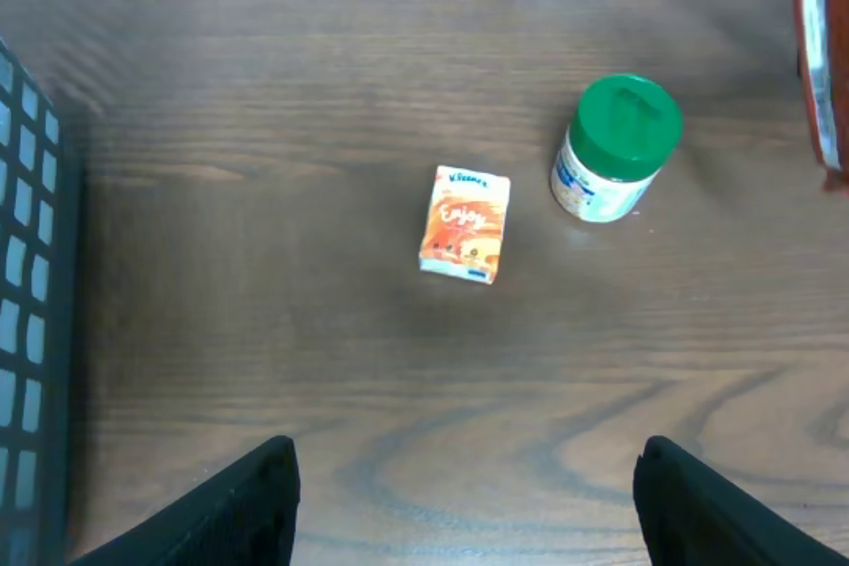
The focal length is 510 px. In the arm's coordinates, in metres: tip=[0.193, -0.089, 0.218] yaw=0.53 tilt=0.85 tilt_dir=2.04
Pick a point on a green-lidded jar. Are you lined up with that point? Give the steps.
Green-lidded jar: pixel (623, 135)
Where the gripper would land if lowered straight down: (432, 484)
Error right in the image ≈ 0.107 m
Error up in the image ≈ 0.197 m
Image right, in the arm's axes = (cos(yaw), sin(yaw)) = (cos(0.53), sin(0.53)) = (0.863, 0.506)
Image up, in the arm's axes = (-sin(yaw), cos(yaw)) = (-0.506, 0.863)
Move = error right * image right + error up * image up = 0.107 * (0.863, 0.506) + 0.197 * (-0.506, 0.863) = (-0.007, 0.224) m
Goal = tip + move = (0.193, -0.089) + (-0.007, 0.224) = (0.186, 0.135) m
Length of the move = sqrt((-0.007)^2 + 0.224^2) = 0.224 m
Lined up (within 0.02 m)? 0.224 >= 0.02, so no
